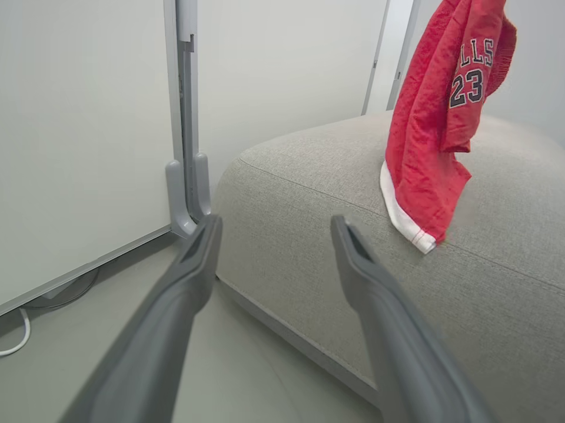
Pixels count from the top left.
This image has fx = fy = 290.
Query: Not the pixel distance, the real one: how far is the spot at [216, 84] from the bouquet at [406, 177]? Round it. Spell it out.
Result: Not in frame
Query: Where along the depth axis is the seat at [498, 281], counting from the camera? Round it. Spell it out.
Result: Twenty-six centimetres
